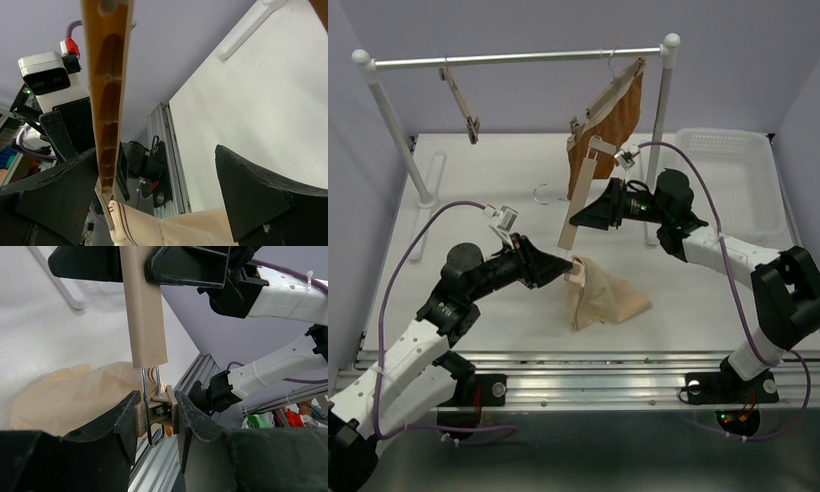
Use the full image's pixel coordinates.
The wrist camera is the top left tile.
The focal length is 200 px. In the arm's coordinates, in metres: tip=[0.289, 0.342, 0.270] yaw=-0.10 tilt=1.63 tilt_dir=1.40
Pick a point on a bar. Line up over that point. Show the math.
Bar: pixel (107, 102)
Spot straight below the gripper: (307, 225)
Error right in the picture ≈ 0.037 m (as if seen from straight overhead; perspective puts the point's pixel left of the landing spot)
Error up in the picture ≈ -0.024 m (as if seen from straight overhead; perspective puts the point's pixel above the landing spot)
Picture right, in the arm's axes = (cos(yaw), sin(yaw)) = (cos(-0.10), sin(-0.10)) = (0.995, -0.100)
Picture up, in the arm's axes = (-sin(yaw), cos(yaw)) = (0.100, 0.995)
Move = error right * picture right + error up * picture up = 0.037 * (0.995, -0.100) + (-0.024) * (0.100, 0.995) = (0.034, -0.028) m
Target = tip + move = (0.289, 0.342) + (0.034, -0.028) = (0.323, 0.314) m
Length of the move = sqrt(0.034^2 + (-0.028)^2) = 0.044 m
Lined up already (within 0.02 m)? 0.044 >= 0.02, so no
